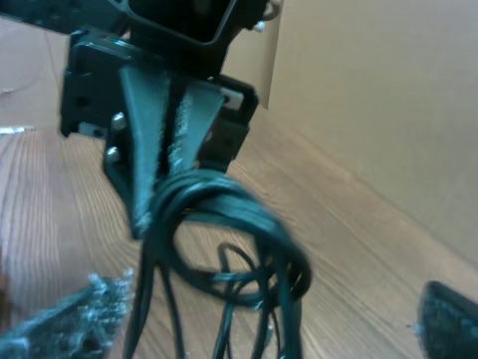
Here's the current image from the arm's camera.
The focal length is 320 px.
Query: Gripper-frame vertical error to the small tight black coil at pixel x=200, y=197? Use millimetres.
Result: The gripper's vertical error to the small tight black coil at pixel x=200, y=197, expressed in its own frame, is 22 mm up.
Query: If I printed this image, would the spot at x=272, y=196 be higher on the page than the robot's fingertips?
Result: Yes.
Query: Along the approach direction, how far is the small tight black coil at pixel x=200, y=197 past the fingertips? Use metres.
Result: The small tight black coil at pixel x=200, y=197: 0.021 m.
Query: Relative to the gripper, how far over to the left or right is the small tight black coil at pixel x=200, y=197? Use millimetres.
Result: Around 24 mm to the left.
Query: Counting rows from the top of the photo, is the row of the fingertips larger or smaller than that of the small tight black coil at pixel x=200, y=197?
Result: The row number is larger for the fingertips.
